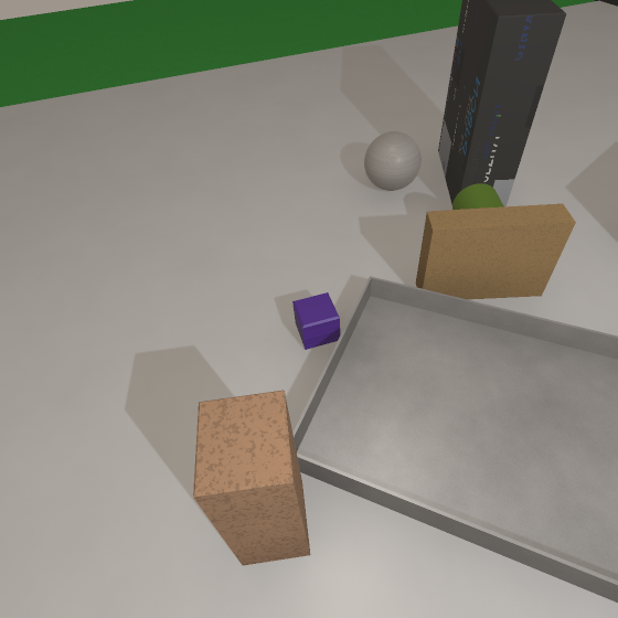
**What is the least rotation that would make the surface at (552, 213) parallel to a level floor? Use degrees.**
about 0°

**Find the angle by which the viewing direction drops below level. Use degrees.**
about 47°

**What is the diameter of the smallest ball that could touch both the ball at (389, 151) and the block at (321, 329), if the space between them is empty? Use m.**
about 0.164 meters

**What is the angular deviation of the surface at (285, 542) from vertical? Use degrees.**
about 0°

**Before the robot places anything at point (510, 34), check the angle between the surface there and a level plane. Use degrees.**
about 90°

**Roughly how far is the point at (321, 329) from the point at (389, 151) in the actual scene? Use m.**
about 0.205 meters

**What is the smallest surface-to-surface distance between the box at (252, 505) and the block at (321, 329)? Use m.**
about 0.096 meters

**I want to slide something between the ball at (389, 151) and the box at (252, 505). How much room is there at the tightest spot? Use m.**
about 0.294 meters

